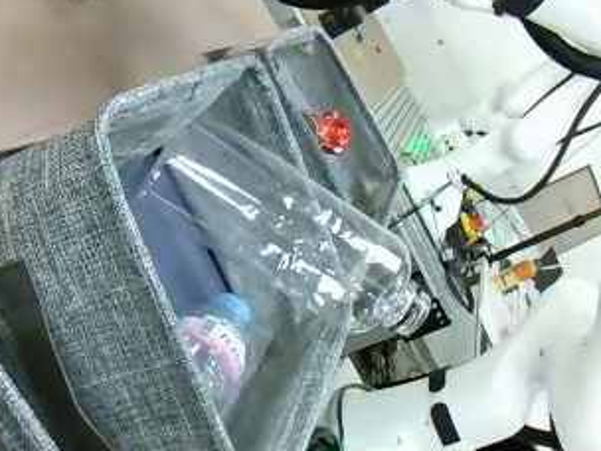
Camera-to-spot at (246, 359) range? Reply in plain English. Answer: Maybe 450 mm.
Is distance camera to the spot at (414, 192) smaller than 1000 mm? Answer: No.
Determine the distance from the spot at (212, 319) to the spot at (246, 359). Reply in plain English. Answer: About 33 mm apart.
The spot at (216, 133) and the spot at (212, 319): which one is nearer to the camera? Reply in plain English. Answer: I'd say the spot at (212, 319).
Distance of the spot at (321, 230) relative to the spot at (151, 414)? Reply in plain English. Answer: The distance is about 234 mm.
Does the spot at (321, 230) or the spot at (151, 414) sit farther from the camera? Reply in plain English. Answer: The spot at (321, 230), it's more distant.
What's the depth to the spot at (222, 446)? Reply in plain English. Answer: Somewhere near 315 mm.
